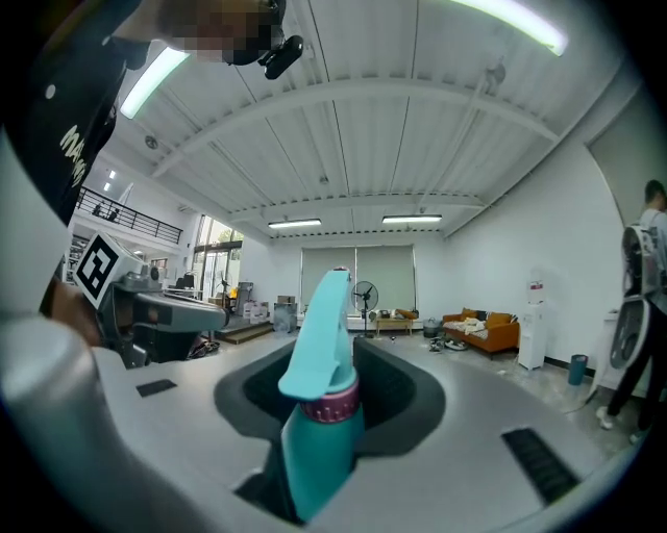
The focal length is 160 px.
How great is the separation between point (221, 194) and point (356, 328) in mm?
4371

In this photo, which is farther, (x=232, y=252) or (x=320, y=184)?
(x=232, y=252)

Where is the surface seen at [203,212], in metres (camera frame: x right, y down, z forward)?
(-2.728, -1.058, 2.653)

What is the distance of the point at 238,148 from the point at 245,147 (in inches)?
4.20

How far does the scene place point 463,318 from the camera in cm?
290.3

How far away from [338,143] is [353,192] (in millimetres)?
1069

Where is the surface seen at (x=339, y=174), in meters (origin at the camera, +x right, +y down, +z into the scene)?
(0.080, -1.342, 2.179)

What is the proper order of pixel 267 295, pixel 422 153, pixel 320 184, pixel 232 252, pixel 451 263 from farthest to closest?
pixel 232 252, pixel 267 295, pixel 451 263, pixel 320 184, pixel 422 153

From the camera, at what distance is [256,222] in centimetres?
389.3

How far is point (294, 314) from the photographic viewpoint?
437.4 cm

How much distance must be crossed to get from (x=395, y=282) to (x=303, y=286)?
2765 millimetres

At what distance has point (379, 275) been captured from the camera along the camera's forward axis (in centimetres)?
450.8

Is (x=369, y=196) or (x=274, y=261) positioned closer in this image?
(x=369, y=196)

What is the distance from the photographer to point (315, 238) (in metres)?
4.96

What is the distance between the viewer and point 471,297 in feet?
9.46

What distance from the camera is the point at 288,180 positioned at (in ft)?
7.58

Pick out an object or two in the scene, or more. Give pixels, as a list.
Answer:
- bottle (322, 416)

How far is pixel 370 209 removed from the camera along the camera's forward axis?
10.760ft
